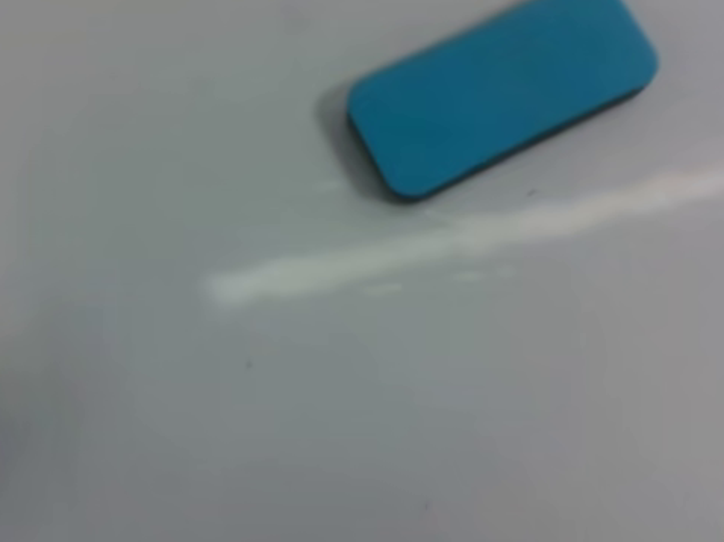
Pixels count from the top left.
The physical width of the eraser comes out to 0.050 metres.
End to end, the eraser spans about 0.113 metres.
